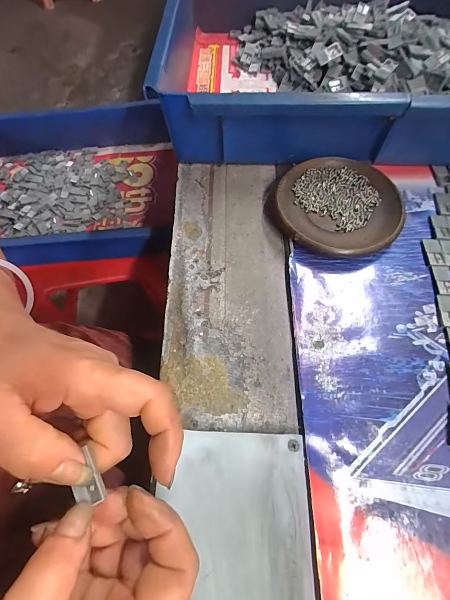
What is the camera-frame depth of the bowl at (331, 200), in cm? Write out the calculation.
Edges: (275, 206), (404, 206)
Physical span across the view ≈ 11.9 cm
Apparent span = 404 − 275 = 129 px
Focal length ≈ 310 px
Depth = focal length × physical span / apparent span = 310 × 11.9 / 129 = 28.6 cm
